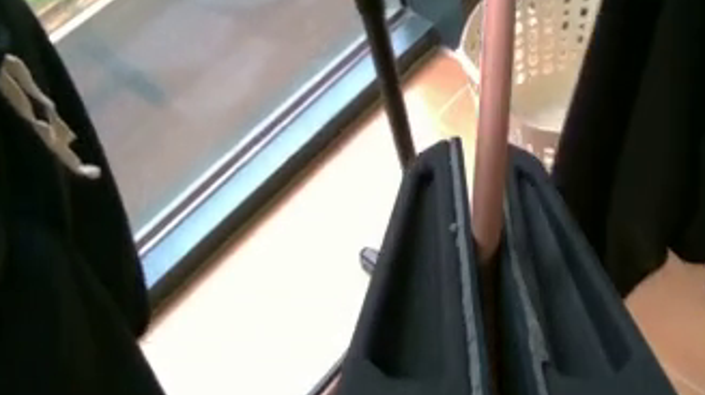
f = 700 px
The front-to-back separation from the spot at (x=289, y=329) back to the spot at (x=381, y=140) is 0.2 meters.
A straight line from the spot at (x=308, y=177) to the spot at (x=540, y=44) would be 0.6 meters long.
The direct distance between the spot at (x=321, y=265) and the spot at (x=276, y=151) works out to 0.3 meters.
